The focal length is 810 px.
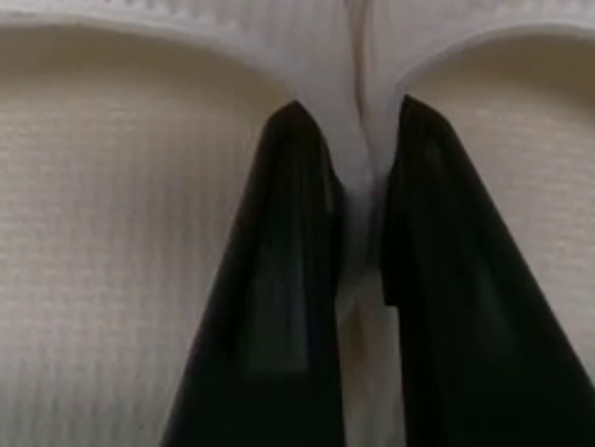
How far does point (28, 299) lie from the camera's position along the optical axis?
133 millimetres

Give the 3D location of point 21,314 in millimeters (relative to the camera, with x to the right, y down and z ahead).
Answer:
(-44, 14, 132)

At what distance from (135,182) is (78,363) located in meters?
0.032

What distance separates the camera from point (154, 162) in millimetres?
141

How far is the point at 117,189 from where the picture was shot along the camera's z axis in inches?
5.47

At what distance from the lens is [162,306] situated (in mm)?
130

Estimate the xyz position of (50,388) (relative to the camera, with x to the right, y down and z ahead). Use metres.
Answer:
(-0.038, 0.025, 0.126)

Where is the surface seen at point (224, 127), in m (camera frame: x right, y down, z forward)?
(-0.013, -0.017, 0.141)

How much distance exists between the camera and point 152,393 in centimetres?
12.4

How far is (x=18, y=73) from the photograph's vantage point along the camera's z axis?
0.140 m

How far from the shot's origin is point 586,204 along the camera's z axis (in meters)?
0.142

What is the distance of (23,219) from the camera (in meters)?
0.138

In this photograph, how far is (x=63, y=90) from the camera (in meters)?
0.141

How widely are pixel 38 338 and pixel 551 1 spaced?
93 mm

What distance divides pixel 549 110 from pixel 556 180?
0.012 m
